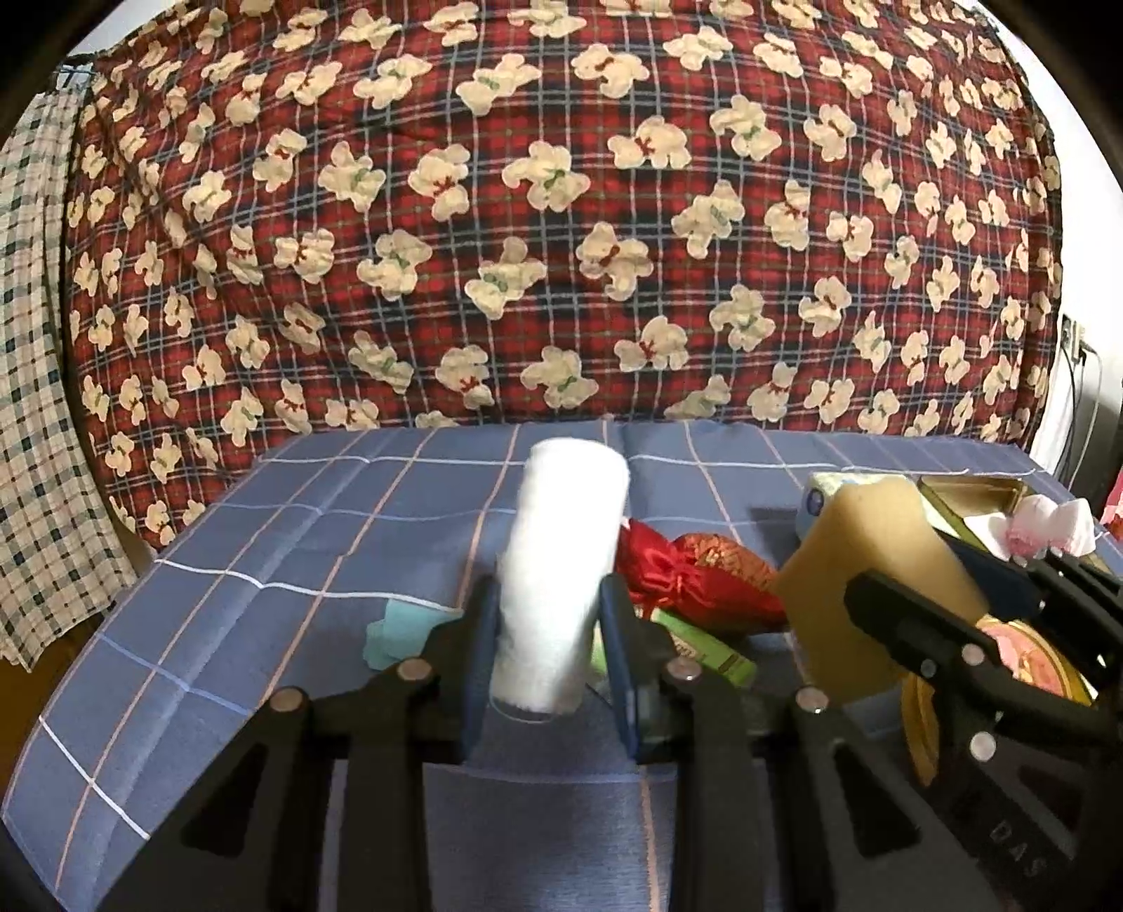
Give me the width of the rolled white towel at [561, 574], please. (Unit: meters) Probably around 0.027 m.
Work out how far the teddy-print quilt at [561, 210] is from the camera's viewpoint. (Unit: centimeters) Its depth is about 32.7 cm.
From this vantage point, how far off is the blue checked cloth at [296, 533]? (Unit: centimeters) Depth: 28.1 cm.
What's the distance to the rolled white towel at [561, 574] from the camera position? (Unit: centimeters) About 11.0 cm from the camera.
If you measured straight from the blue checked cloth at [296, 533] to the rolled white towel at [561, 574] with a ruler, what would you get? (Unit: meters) Straight line: 0.259 m.
